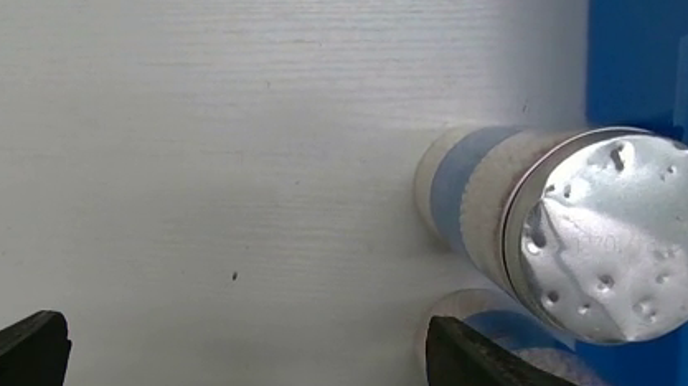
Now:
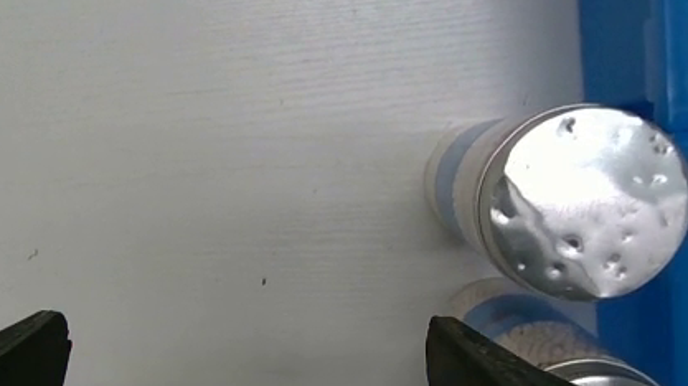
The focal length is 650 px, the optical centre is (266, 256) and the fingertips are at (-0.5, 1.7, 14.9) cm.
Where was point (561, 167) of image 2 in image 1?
[603, 198]
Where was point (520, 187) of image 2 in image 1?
[555, 215]
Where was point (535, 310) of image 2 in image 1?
[532, 335]
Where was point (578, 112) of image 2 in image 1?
[627, 138]
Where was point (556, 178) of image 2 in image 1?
[596, 210]
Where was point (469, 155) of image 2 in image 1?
[485, 167]
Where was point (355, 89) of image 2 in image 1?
[349, 78]
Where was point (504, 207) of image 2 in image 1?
[535, 235]
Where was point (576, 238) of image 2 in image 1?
[610, 275]
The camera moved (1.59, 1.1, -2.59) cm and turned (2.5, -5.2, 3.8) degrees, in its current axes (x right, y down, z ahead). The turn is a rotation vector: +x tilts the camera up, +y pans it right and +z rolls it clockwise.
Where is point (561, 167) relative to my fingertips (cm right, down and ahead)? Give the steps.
Match in image 1: (603, 198)
Lens distortion: small
Without the rotation = (603, 198) rotated by (-2.5, 5.2, -3.8) degrees = (676, 199)
Disparity in x = 676 − 561 = 115 px
Pixels from centre = 676 − 266 = 410 px
Depth = (focal length × move right − pixels from centre × move ahead) / disparity = (650 × 1.59 − 410 × (-2.59)) / 115 = (1033.5 − (-1061.9)) / 115 = 2095.4 / 115 = 18.2 cm
Right of the camera = (x − centre x) × depth / focal length = (561 − 266) × 18.2 / 650 = 8.3 cm
Down from the camera = (y − centre y) × depth / focal length = (167 − 256) × 18.2 / 650 = -2.5 cm
Offset = (right, down, depth) − fingertips = (8.3, -2.5, 18.2) − (-0.5, 1.7, 14.9) = (8.8, -4.2, 3.3) cm
Between the fingers? no
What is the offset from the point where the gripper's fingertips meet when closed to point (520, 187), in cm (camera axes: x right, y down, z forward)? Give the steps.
Match in image 1: (555, 215)
Lens distortion: small
Without the rotation = (555, 215) rotated by (-2.5, 5.2, -3.8) degrees = (625, 220)
Disparity in x = 625 − 520 = 105 px
Pixels from centre = 625 − 266 = 359 px
Depth = (focal length × move right − pixels from centre × move ahead) / disparity = (650 × 1.59 − 359 × (-2.59)) / 105 = (1033.5 − (-929.81)) / 105 = 1963.31 / 105 = 18.7 cm
Right of the camera = (x − centre x) × depth / focal length = (520 − 266) × 18.7 / 650 = 7.3 cm
Down from the camera = (y − centre y) × depth / focal length = (187 − 256) × 18.7 / 650 = -2.0 cm
Offset = (right, down, depth) − fingertips = (7.3, -2.0, 18.7) − (-0.5, 1.7, 14.9) = (7.8, -3.7, 3.8) cm
Between the fingers? no
